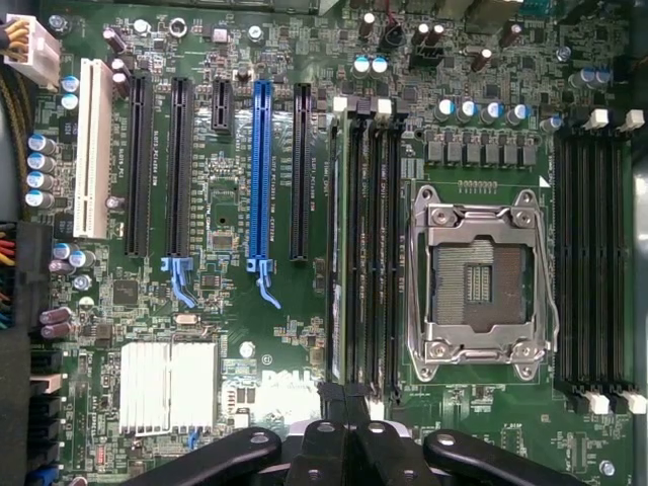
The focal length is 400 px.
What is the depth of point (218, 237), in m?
0.206
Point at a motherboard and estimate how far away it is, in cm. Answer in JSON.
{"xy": [377, 194], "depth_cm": 21.1}
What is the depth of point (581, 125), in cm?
20.9
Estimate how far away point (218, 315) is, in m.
0.205
